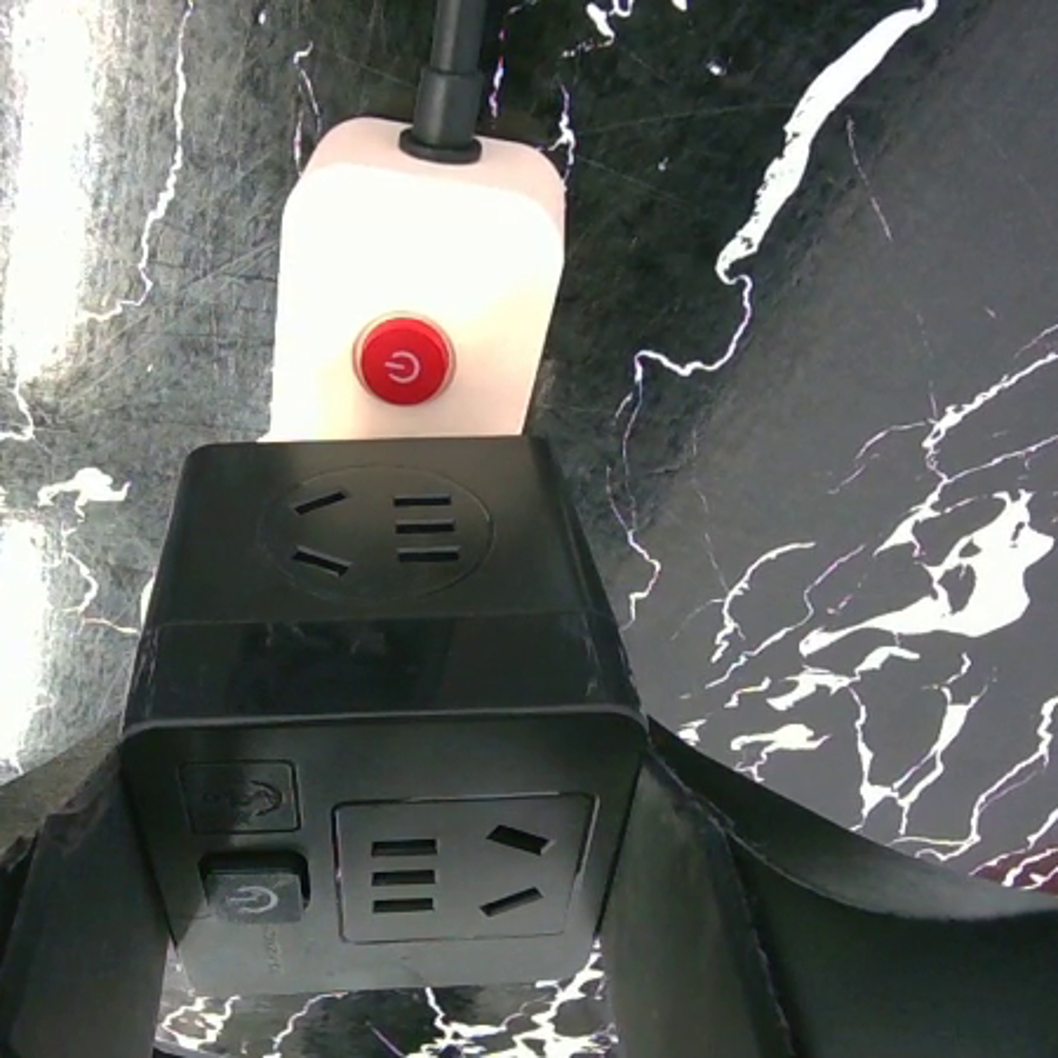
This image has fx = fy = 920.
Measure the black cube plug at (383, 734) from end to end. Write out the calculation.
Physical span ≈ 7.8 cm
Endpoints: (374, 440), (392, 985)
Apparent span = √((392 - 374)² + (985 - 440)²) = 545 px
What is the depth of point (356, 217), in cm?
14.3
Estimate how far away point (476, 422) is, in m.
0.16
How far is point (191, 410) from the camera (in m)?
0.20
